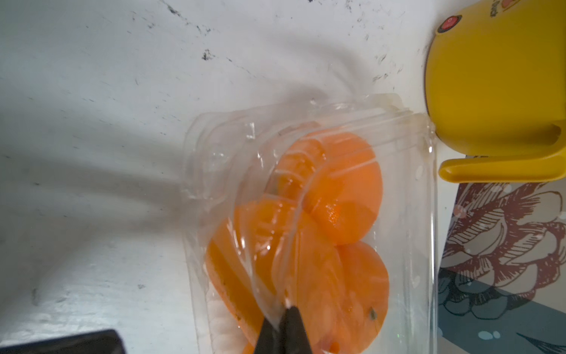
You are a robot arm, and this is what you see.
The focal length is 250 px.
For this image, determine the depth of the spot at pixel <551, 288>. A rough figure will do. About 29 centimeters.
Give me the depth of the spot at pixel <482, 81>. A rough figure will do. About 23 centimeters.
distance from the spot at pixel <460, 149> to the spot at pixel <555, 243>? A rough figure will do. About 15 centimeters.
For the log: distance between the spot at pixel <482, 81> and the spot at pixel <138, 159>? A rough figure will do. About 29 centimeters.
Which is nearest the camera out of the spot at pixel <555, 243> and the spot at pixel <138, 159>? The spot at pixel <138, 159>.
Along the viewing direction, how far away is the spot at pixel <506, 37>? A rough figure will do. About 21 centimeters.
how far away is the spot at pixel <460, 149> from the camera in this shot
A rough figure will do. About 29 centimeters.
